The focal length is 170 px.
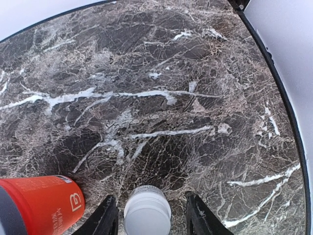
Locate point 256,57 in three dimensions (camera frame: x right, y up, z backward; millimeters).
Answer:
(143, 83, -191)

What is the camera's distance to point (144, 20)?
0.197 m

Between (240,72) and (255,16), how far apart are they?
0.603 ft

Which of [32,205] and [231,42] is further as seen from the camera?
[231,42]

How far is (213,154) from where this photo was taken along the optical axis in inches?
6.17

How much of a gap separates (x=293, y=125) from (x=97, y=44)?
0.282 meters

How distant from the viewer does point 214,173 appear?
0.152 m

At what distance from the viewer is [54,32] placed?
19.0cm

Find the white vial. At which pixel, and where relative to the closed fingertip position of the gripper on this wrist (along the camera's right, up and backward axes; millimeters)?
[146,212], offset (-3, -2, 9)

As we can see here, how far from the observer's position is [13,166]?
0.144m

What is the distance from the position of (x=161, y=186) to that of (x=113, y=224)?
7.1 centimetres

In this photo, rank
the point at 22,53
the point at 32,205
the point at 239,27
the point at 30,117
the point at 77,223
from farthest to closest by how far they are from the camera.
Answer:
the point at 239,27, the point at 22,53, the point at 30,117, the point at 77,223, the point at 32,205

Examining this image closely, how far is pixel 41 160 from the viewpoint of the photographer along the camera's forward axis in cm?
14.9

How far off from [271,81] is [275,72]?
0.053 m

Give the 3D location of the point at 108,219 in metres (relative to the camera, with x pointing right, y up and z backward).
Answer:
(-0.023, -0.054, -0.076)

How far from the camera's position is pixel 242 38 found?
198 mm

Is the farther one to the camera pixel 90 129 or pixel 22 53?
pixel 22 53

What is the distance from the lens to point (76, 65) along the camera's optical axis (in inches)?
6.97
